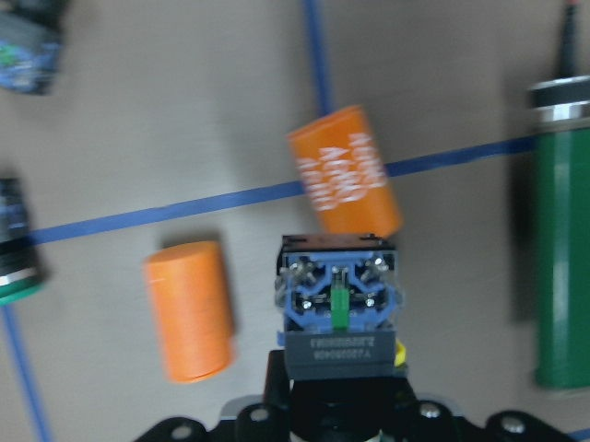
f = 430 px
What depth does the camera see the spot at (x=33, y=308) at, in centimetres? Round it.
=> 31 cm
Distance between the spot at (x=483, y=183) and the spot at (x=317, y=263) please
Give it in centimetres. Round it.
=> 21 cm
Out of the spot at (x=428, y=177) and the spot at (x=317, y=263), which one is the farther away?
=> the spot at (x=428, y=177)
I'd like the distance from the camera to the spot at (x=483, y=183). Give it in centimetres. Round it.
=> 30 cm
What's the range from the camera to the spot at (x=384, y=17), in centimetres? Round it.
=> 28 cm
What is the distance between the camera and the spot at (x=348, y=35), in centimetres? Round it.
=> 28 cm
What's the camera depth reading for the spot at (x=29, y=68), in centimetres? Round it.
=> 27 cm
How far is the spot at (x=384, y=17) located from the spot at (x=428, y=177), in centimetres? Round it.
=> 11 cm
